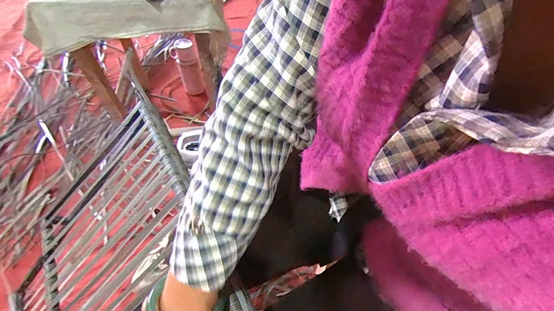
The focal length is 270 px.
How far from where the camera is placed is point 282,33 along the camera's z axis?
0.20m

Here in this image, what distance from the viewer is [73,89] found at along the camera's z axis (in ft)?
3.68

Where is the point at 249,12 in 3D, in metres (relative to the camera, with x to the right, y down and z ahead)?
(-0.166, -0.876, 1.626)

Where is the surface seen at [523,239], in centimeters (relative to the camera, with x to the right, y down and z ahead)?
(11.1, 3.8, 11.9)

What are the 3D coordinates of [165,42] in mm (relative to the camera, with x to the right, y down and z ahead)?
(-549, -559, 1310)

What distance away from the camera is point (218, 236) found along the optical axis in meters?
0.23

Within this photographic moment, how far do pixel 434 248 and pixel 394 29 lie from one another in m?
0.13

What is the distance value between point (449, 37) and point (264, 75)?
127 mm

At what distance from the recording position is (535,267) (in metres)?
0.12

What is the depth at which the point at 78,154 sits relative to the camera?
0.93m

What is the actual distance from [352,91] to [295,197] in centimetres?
22.0

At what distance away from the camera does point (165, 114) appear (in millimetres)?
1020

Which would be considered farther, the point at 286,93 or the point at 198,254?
the point at 198,254

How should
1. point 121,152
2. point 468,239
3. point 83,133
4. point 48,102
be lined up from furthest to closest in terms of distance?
point 48,102, point 83,133, point 121,152, point 468,239

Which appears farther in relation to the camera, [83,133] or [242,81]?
[83,133]

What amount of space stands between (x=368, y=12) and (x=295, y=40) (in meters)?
0.06

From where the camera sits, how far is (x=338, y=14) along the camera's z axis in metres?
0.16

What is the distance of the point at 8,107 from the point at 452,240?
1499 millimetres

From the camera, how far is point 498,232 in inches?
5.03

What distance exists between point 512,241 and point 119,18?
73.0 cm

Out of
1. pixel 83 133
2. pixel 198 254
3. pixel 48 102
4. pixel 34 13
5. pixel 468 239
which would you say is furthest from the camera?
pixel 48 102

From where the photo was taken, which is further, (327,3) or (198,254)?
(198,254)

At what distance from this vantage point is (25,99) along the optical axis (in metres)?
1.11
